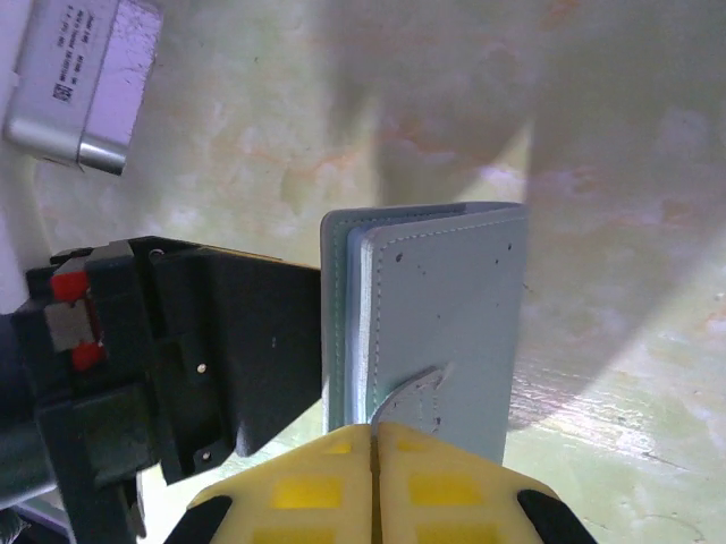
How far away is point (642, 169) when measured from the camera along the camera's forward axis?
146 mm

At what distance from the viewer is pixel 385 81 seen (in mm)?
169

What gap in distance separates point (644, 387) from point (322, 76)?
17.1cm

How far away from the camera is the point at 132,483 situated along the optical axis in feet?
0.31

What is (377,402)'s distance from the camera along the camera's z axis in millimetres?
105

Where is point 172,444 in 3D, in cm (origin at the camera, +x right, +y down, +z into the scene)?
(-5.2, 4.6, 11.7)

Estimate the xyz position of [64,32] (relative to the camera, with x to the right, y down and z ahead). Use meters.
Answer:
(-0.067, -0.053, 0.096)

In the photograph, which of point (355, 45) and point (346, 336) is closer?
point (346, 336)

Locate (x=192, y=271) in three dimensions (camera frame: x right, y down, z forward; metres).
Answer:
(-0.046, 0.000, 0.117)

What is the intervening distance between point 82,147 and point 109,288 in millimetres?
37

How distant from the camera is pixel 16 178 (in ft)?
0.32

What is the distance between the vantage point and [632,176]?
0.484ft

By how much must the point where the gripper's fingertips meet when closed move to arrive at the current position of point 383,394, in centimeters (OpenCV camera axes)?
(0.3, -0.7, 1.4)

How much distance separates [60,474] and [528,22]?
0.18 m

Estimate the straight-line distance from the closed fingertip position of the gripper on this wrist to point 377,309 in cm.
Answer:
2.9

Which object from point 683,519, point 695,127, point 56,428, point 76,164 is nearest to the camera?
point 56,428

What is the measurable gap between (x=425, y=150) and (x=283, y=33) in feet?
0.25

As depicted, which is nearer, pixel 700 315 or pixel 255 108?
pixel 700 315

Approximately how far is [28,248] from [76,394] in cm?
3.6

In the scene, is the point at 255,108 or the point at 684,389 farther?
the point at 255,108

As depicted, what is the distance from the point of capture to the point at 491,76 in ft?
0.51

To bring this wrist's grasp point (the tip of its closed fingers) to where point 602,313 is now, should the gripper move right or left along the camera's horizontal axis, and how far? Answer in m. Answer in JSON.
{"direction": "right", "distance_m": 0.084}

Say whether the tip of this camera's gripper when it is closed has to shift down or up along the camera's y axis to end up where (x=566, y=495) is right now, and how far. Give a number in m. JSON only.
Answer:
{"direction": "down", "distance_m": 0.055}

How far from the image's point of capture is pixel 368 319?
10.0 cm

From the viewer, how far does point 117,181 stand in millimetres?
225

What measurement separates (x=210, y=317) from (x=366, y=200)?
0.09 meters

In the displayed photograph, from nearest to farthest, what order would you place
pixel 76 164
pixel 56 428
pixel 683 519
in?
pixel 56 428 → pixel 76 164 → pixel 683 519
